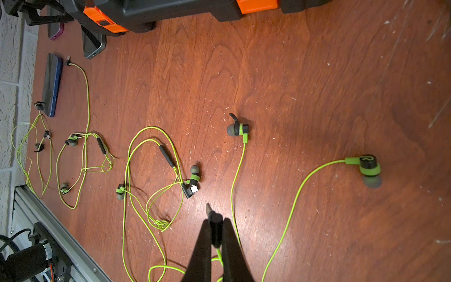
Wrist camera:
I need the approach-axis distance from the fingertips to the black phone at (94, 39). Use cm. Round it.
Roughly 30 cm ahead of the tips.
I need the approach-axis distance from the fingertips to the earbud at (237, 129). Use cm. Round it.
Roughly 10 cm ahead of the tips.
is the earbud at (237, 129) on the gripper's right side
Yes
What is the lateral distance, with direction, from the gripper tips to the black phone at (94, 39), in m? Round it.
0.25 m to the left, roughly.
